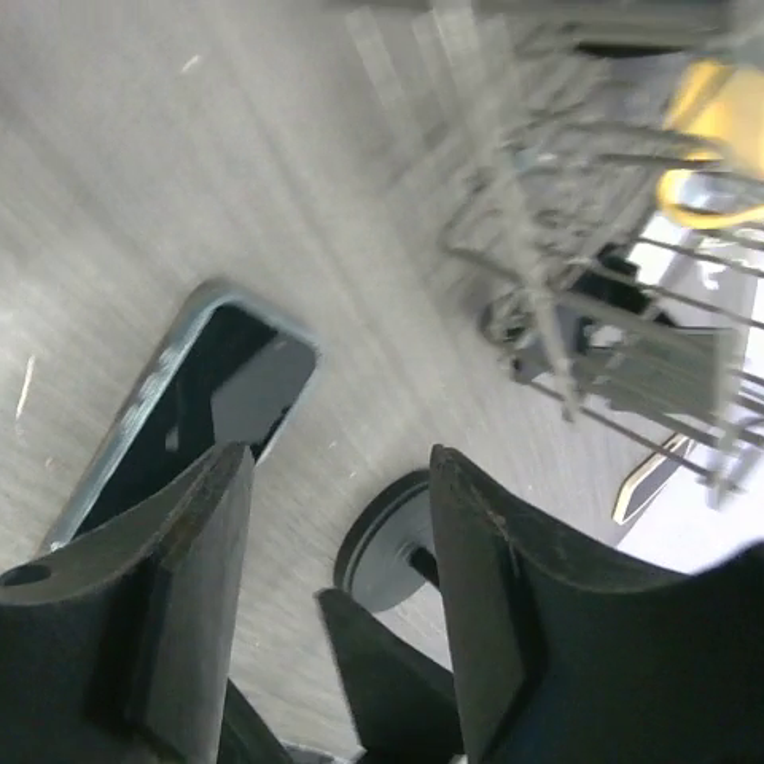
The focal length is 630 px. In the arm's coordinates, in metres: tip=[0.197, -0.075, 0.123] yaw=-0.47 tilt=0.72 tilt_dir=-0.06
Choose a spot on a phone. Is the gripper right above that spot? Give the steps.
Phone: at (228, 374)
Where the gripper would land: (133, 290)
Offset right in the image: about 0.030 m
Offset up in the image: about -0.045 m
Image right, in the arm's axes = (cos(yaw), sin(yaw)) = (cos(-0.47), sin(-0.47)) = (0.892, -0.453)
Image up, in the arm's axes = (-sin(yaw), cos(yaw)) = (0.453, 0.892)
Move = offset right * image right + offset up * image up = 0.030 * (0.892, -0.453) + (-0.045) * (0.453, 0.892) = (0.006, -0.054) m
Target = tip + move = (0.197, -0.075) + (0.006, -0.054) = (0.203, -0.129) m
Length of the move = sqrt(0.006^2 + (-0.054)^2) = 0.054 m
Lined up (within 0.02 m)? 0.054 >= 0.02, so no
